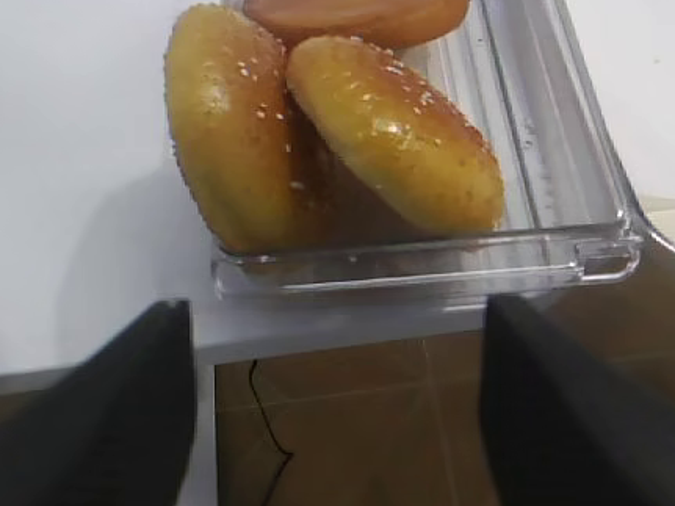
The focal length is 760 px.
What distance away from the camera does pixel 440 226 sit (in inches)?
9.27

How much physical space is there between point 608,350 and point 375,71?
3.317 ft

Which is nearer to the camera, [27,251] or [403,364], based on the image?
[27,251]

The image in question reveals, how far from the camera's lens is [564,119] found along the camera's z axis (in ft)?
1.064

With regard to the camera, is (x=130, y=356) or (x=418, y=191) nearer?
(x=130, y=356)

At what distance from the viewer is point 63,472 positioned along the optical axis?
0.071 m

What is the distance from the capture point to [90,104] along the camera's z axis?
0.346 meters

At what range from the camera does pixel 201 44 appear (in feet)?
0.766

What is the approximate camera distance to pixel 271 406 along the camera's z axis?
1.158 m

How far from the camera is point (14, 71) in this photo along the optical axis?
35.9 cm

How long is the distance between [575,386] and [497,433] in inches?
1.00

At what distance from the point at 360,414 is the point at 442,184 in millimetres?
940

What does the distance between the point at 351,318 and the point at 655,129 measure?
5.93 inches

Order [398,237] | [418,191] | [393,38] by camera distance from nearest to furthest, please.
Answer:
[418,191], [398,237], [393,38]

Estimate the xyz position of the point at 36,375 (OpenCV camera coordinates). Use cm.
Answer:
(-11.0, 4.4, 28.4)

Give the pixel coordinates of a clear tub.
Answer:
(561, 148)

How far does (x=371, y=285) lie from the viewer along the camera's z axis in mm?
253

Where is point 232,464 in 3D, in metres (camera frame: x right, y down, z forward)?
(-0.151, 0.303, 1.129)
